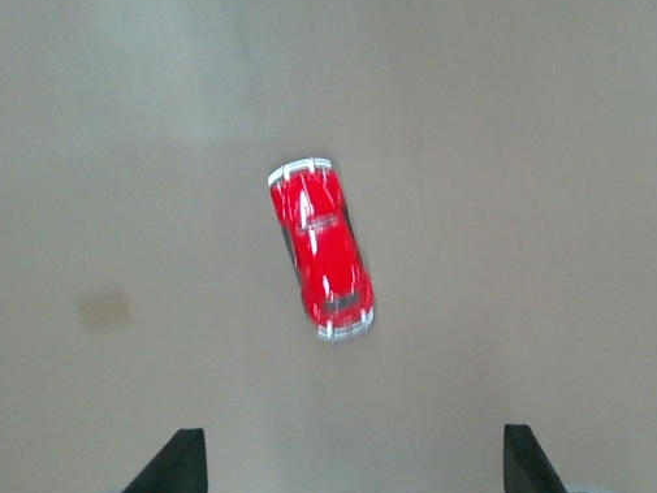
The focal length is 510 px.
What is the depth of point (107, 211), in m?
0.32
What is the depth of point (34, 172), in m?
0.31
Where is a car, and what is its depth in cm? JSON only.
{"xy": [305, 187], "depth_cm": 31.8}
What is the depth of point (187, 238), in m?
0.33
